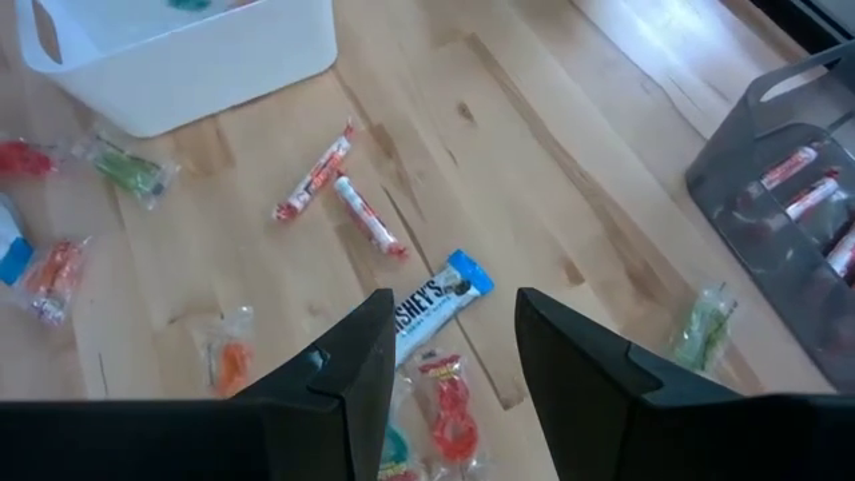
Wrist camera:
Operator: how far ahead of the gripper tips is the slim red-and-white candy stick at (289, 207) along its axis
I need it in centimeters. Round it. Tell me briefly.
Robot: Approx. 19 cm.
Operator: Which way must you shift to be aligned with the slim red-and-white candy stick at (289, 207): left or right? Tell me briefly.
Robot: Should be left.
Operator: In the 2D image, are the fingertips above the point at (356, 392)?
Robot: Yes.
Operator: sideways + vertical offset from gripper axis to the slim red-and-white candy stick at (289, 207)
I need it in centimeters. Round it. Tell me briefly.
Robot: Move the gripper 10 cm left and 3 cm down.
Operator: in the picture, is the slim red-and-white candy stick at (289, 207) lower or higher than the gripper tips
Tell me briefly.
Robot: The slim red-and-white candy stick at (289, 207) is higher in the picture.
